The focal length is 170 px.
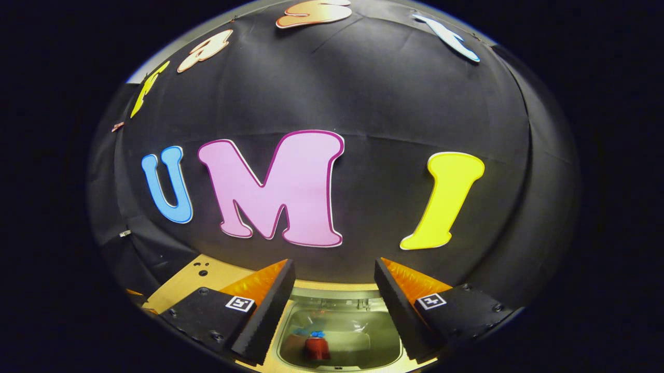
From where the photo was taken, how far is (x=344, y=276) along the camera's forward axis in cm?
48.0

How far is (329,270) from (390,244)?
215mm

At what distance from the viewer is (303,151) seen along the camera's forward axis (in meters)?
0.289

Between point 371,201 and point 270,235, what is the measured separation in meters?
0.266

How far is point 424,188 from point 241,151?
0.377m

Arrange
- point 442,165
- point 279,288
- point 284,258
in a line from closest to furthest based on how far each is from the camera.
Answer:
point 279,288, point 442,165, point 284,258

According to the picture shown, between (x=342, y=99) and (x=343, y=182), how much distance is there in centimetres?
17.3

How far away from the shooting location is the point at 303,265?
1.512 feet

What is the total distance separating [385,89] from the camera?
0.233 meters

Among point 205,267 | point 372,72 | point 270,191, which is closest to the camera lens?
point 372,72

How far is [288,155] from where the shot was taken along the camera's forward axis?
294 millimetres

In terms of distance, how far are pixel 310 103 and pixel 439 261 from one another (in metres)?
0.588

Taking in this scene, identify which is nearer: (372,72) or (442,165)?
(372,72)

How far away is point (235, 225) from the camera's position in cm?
38.6

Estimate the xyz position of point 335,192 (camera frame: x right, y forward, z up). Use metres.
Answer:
(0.006, 0.321, -0.001)

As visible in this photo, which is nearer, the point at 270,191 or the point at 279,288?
the point at 279,288

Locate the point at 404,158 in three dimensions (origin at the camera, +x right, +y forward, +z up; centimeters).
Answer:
(13.1, 28.0, 7.0)

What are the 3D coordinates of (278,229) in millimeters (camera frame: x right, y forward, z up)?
(-127, 376, -99)

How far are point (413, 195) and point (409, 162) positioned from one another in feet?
0.252

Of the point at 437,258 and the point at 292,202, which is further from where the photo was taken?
the point at 437,258

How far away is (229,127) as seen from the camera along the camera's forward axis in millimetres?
273

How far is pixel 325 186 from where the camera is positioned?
12.45 inches

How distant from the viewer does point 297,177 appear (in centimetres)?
31.2
